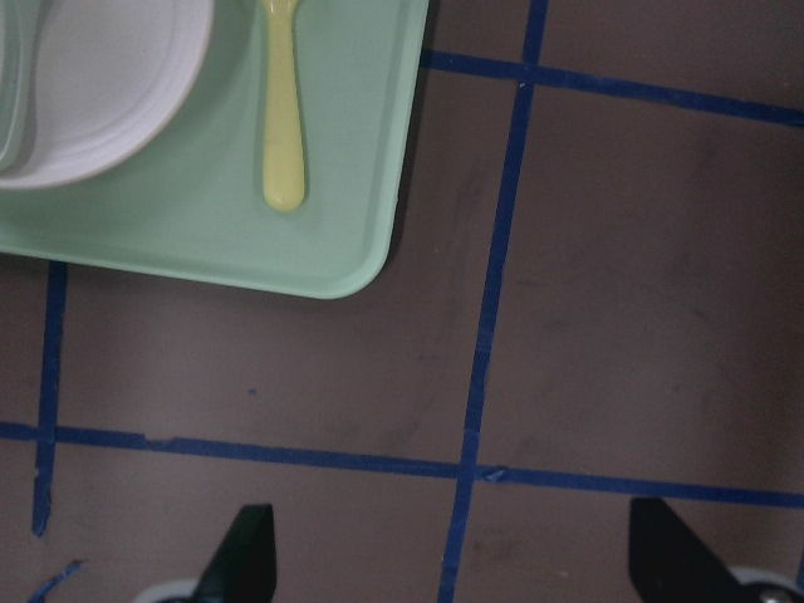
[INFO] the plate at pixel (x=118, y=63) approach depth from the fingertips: 0.16 metres
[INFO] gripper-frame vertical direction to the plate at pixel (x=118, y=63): Up
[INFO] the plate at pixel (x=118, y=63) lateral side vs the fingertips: Left
